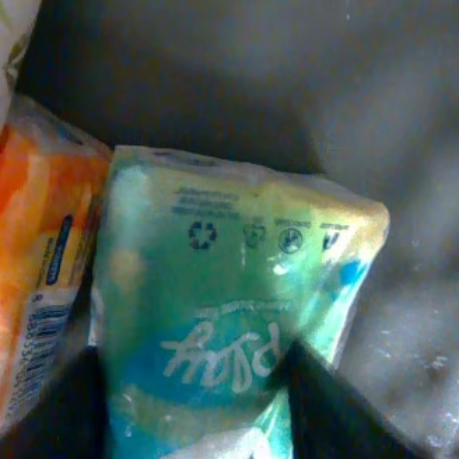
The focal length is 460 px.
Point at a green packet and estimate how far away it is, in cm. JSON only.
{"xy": [241, 244], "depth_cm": 7.6}
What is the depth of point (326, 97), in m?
0.10
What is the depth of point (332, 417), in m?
0.07
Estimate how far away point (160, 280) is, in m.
0.08
